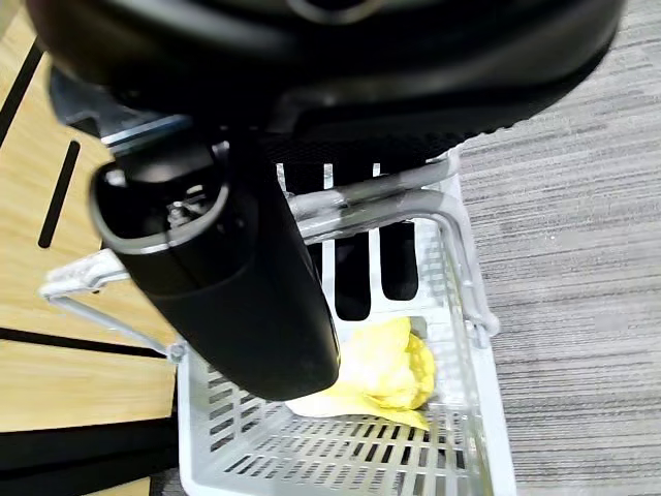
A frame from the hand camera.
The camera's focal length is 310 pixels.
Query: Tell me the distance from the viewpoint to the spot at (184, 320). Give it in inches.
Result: 2.6 in
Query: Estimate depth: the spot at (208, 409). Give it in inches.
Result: 12.2 in
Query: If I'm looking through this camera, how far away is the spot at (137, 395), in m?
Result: 0.549 m
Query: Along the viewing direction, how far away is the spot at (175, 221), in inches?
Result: 2.2 in
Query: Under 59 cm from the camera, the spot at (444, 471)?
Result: yep
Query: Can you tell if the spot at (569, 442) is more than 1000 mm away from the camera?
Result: nope
